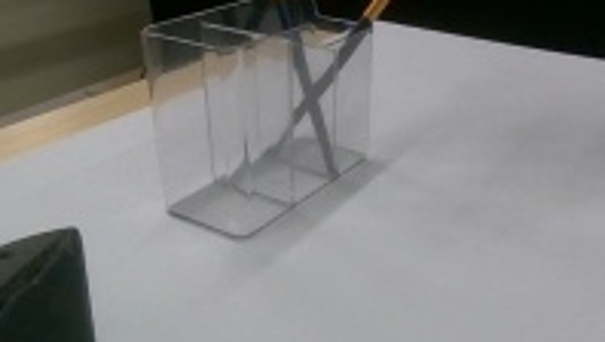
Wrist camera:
### How much distance separates the camera from the holder seen at 264,123?
It's roughly 13 inches from the lens.

### How much distance separates the camera from pixel 392,87?
It's roughly 22 inches from the lens.

### How much distance separates the camera from pixel 132,53?
It's roughly 79 inches from the lens.

### How much distance separates the camera from pixel 533,300?
It's roughly 12 inches from the lens.

